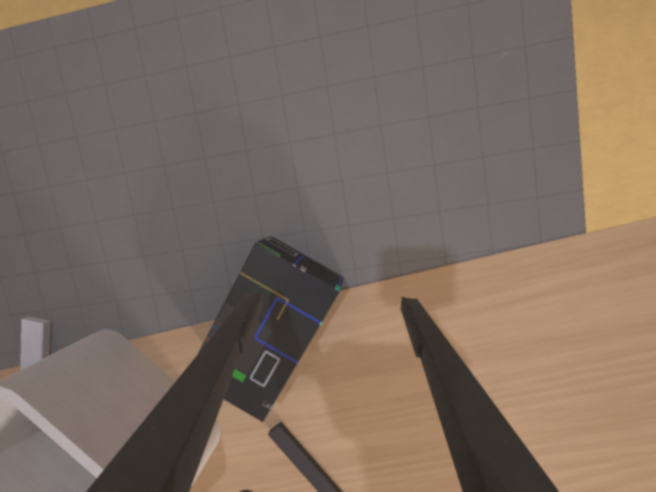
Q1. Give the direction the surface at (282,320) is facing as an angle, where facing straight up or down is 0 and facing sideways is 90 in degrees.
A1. 0°

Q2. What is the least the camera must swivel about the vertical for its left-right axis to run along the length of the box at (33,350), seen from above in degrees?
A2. 81°

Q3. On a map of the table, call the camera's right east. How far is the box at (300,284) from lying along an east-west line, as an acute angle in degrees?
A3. 61°

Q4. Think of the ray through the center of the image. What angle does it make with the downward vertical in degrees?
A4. 10°

